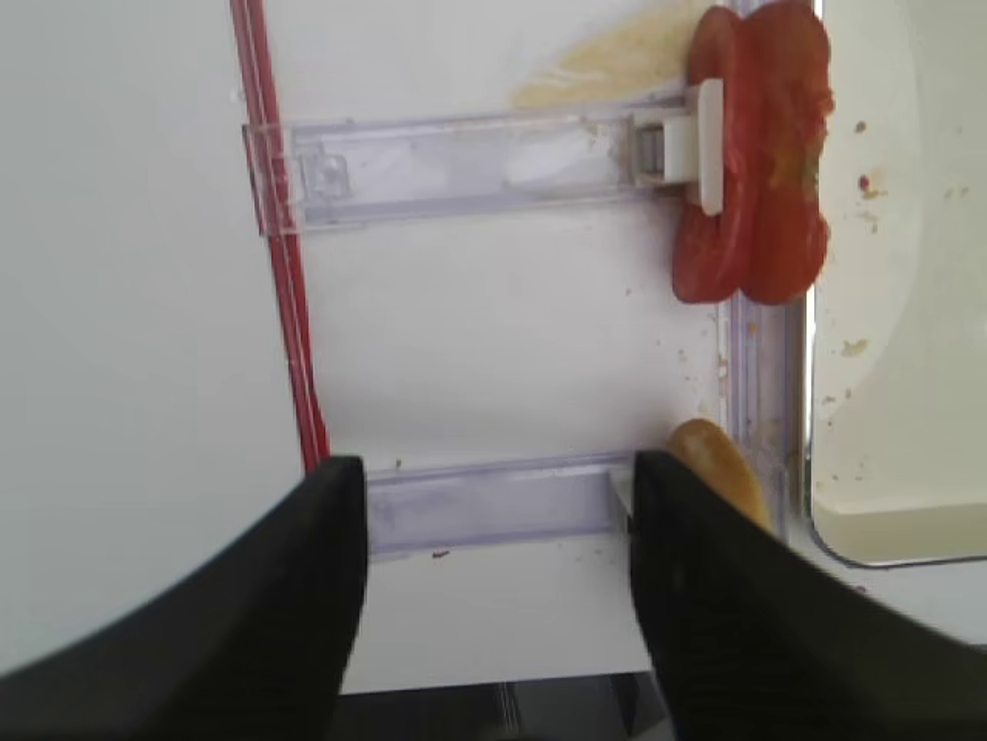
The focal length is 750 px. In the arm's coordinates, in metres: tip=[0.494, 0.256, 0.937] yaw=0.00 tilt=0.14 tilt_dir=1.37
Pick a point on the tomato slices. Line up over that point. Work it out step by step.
Tomato slices: pixel (757, 155)
Going straight down, the gripper lands at: (481, 303)
Offset right in the picture ≈ 0.083 m
Offset up in the picture ≈ 0.054 m
Picture right, in the arm's axes = (cos(yaw), sin(yaw)) = (cos(0.00), sin(0.00)) = (1.000, 0.000)
Picture up, in the arm's axes = (-sin(yaw), cos(yaw)) = (0.000, 1.000)
Move = offset right * picture right + offset up * picture up = 0.083 * (1.000, 0.000) + 0.054 * (0.000, 1.000) = (0.083, 0.054) m
Target = tip + move = (0.494, 0.256) + (0.083, 0.054) = (0.577, 0.310) m
Distance to move = sqrt(0.083^2 + 0.054^2) = 0.099 m
Lined up already (within 0.02 m)? 0.099 >= 0.02, so no
